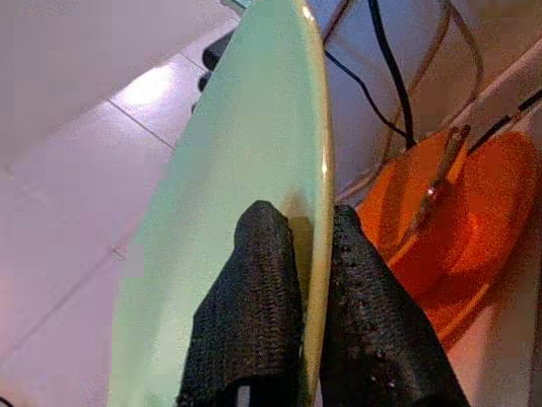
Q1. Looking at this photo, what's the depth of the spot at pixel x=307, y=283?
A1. 7.4 cm

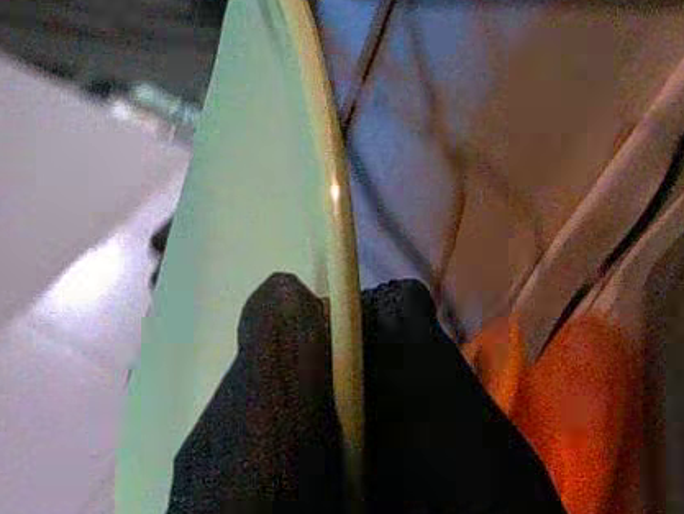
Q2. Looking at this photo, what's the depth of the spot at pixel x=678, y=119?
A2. 36.5 cm

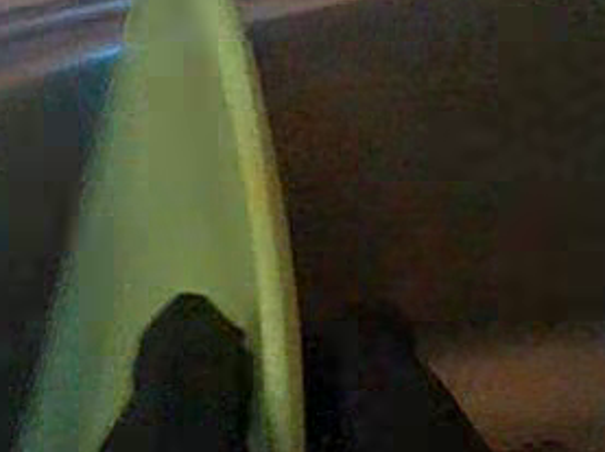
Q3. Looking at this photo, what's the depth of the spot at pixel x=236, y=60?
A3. 9.8 cm

